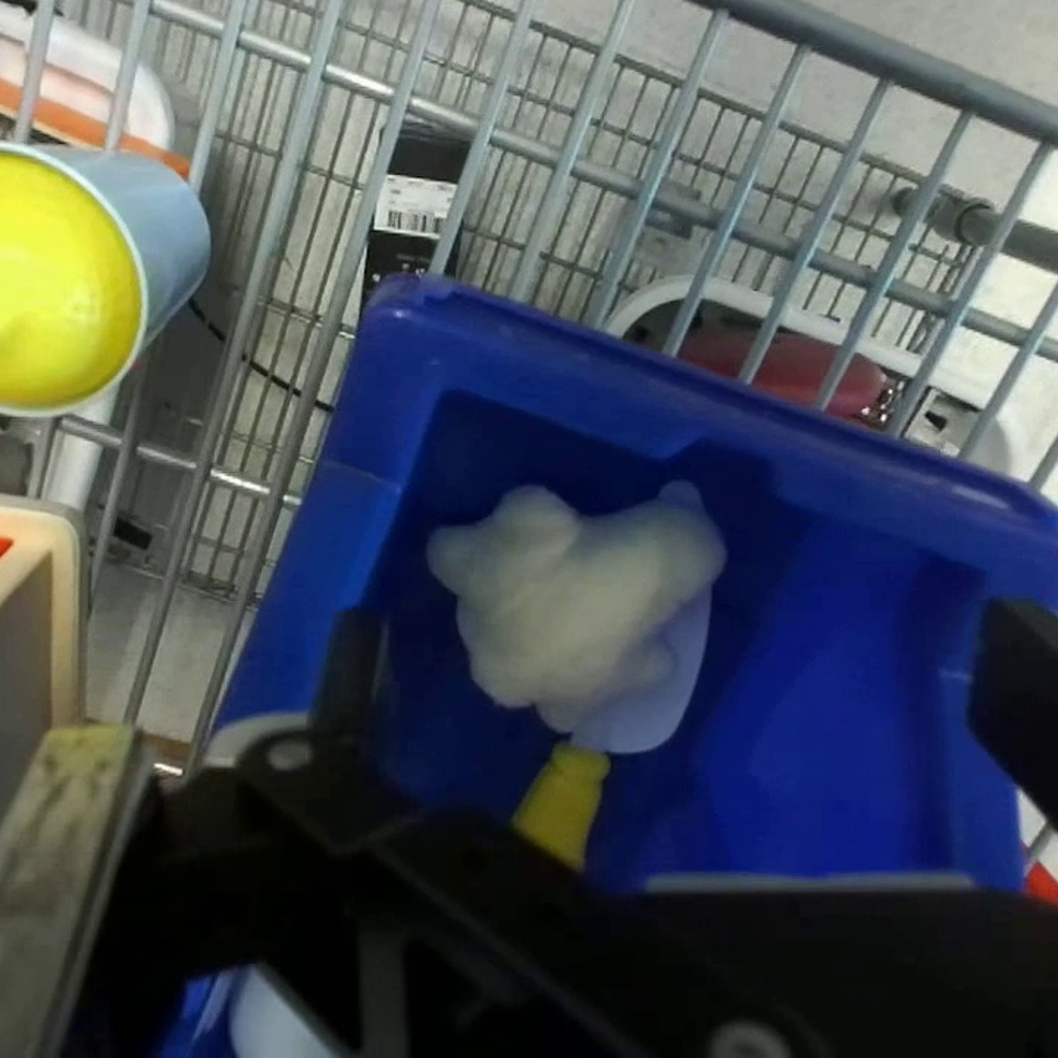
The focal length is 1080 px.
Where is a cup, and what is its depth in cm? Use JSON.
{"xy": [40, 240], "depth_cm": 18.1}
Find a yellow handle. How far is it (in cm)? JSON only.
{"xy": [556, 813], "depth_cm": 28.5}
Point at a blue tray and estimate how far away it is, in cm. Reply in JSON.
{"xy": [817, 776], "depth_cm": 24.0}
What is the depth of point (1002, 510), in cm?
20.1
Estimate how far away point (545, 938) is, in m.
0.081
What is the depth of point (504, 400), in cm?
19.7
